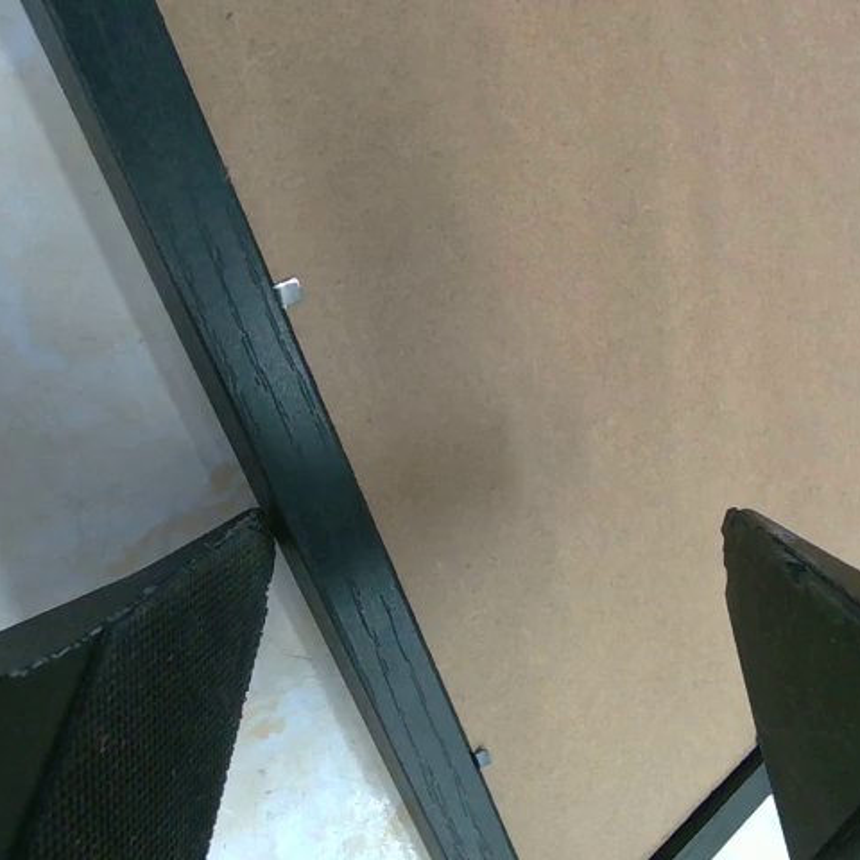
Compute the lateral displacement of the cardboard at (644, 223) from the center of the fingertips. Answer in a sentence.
Centering the tool tip on the cardboard at (644, 223) calls for a sideways translation of 0.037 meters right.
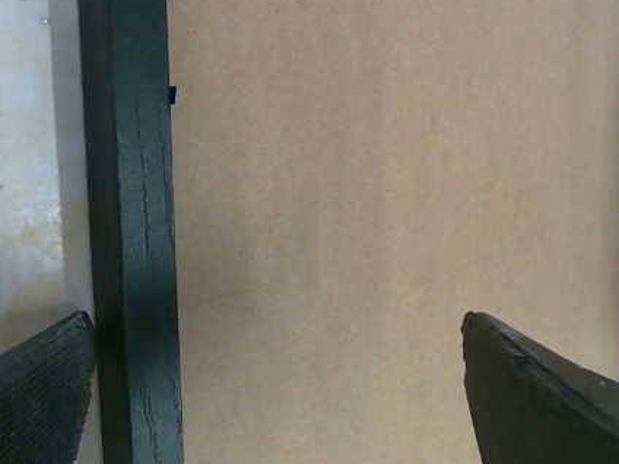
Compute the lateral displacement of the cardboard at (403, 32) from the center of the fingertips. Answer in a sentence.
Centering the tool tip on the cardboard at (403, 32) calls for a sideways translation of 0.044 meters right.
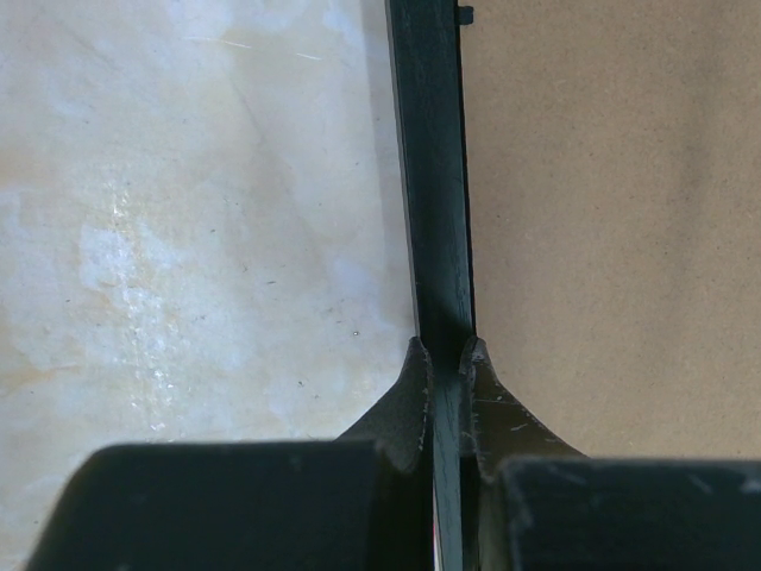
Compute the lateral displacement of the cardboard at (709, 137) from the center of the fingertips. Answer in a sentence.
Centering the tool tip on the cardboard at (709, 137) calls for a sideways translation of 0.079 meters right.
